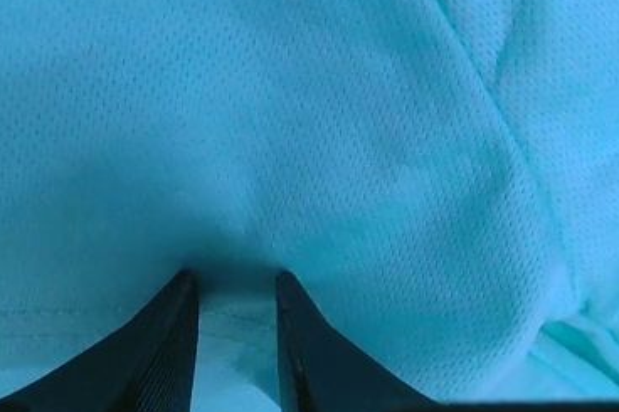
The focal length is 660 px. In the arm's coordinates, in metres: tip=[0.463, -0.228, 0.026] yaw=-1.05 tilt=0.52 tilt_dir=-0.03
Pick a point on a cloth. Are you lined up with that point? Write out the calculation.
Cloth: pixel (426, 51)
Where the gripper would land: (231, 283)
Error right in the image ≈ 0.039 m
Error up in the image ≈ 0.052 m
Image right, in the arm's axes = (cos(yaw), sin(yaw)) = (cos(-1.05), sin(-1.05)) = (0.498, -0.867)
Image up, in the arm's axes = (-sin(yaw), cos(yaw)) = (0.867, 0.498)
Move = error right * image right + error up * image up = 0.039 * (0.498, -0.867) + 0.052 * (0.867, 0.498) = (0.065, -0.008) m
Goal = tip + move = (0.463, -0.228) + (0.065, -0.008) = (0.528, -0.236) m
Distance to move = sqrt(0.065^2 + (-0.008)^2) = 0.065 m
Lined up (within 0.02 m)? 0.065 >= 0.02, so no
